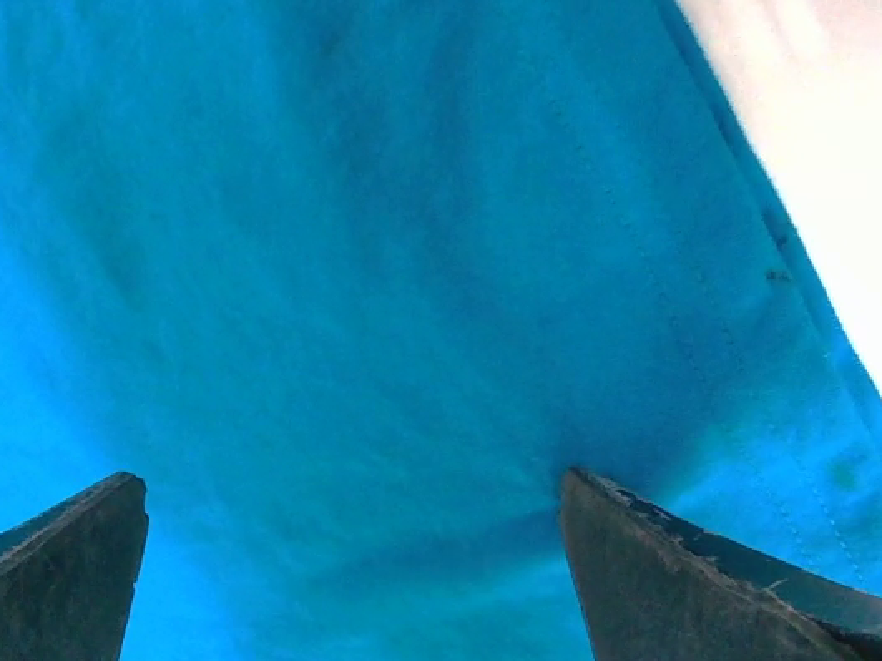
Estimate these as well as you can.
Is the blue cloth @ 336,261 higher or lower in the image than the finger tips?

higher

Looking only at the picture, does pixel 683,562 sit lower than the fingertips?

yes

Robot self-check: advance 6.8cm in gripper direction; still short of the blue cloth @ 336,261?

no

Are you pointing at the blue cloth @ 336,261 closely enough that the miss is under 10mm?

no

